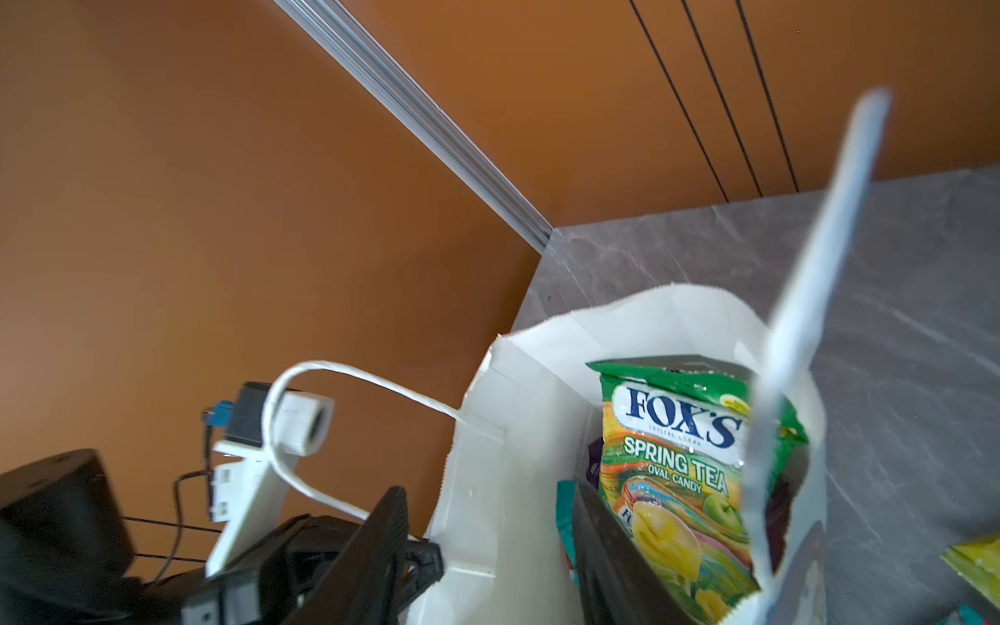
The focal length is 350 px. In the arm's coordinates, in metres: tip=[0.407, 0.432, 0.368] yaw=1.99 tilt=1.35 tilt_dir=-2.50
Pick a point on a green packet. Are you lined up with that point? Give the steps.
Green packet: at (675, 400)
Going straight down, the gripper lands at: (738, 595)
Gap right in the picture ~ 0.017 m (as if seen from straight overhead; perspective puts the point's pixel left of the landing spot)
Gap up in the picture ~ 0.093 m
Picture right, in the arm's axes = (cos(yaw), sin(yaw)) = (cos(1.99), sin(1.99)) = (-0.407, 0.913)
Picture up, in the arm's axes = (-sin(yaw), cos(yaw)) = (-0.913, -0.407)
Move = gap right * picture right + gap up * picture up = 0.017 * (-0.407, 0.913) + 0.093 * (-0.913, -0.407) = (-0.092, -0.022) m
New position = tip + move = (0.407, 0.432) + (-0.092, -0.022) = (0.315, 0.410) m
Length of the move = sqrt((-0.092)**2 + (-0.022)**2) = 0.095 m
Lined up (within 0.02 m)? 0.095 >= 0.02, so no
